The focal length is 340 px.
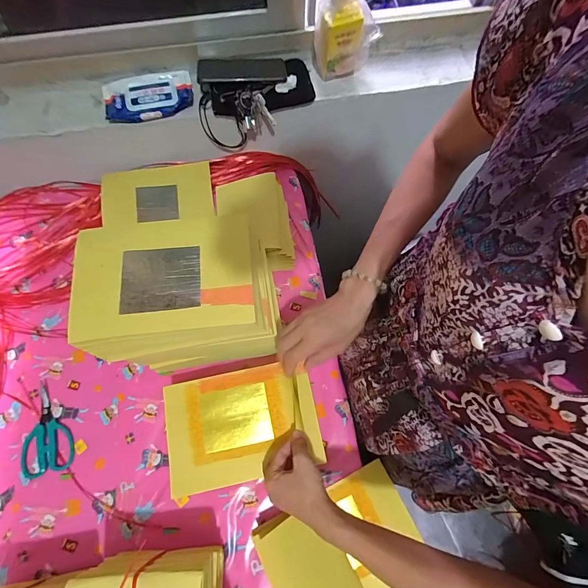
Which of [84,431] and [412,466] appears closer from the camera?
[412,466]

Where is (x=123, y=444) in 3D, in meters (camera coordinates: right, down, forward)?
(-0.293, 0.260, 0.559)

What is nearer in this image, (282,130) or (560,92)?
(560,92)

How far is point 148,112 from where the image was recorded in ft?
2.134

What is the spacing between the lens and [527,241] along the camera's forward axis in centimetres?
20.5

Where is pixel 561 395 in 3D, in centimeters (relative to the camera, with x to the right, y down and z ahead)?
(14.9, 5.7, 19.0)

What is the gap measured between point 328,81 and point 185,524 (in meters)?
0.843

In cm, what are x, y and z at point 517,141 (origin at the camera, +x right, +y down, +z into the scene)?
(13.2, -9.0, 20.6)

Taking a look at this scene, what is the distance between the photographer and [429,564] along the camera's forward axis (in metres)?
0.309

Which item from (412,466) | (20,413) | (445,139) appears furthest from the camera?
(20,413)

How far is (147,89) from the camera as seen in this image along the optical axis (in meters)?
0.665

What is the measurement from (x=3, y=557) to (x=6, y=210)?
0.658 meters

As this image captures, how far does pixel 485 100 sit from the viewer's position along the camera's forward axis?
11.29 inches

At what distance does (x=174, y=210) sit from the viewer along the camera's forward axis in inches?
28.82

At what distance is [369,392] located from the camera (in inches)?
17.62

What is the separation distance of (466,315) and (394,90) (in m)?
0.612

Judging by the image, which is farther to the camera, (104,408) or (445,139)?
(104,408)

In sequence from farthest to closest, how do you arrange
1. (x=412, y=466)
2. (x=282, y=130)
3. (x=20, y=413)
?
(x=282, y=130), (x=20, y=413), (x=412, y=466)

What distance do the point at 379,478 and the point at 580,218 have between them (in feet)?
1.594

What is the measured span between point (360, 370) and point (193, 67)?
2.194 feet

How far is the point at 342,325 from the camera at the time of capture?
42.8 cm

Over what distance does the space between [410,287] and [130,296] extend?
1.108 ft

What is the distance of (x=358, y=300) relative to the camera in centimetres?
42.9
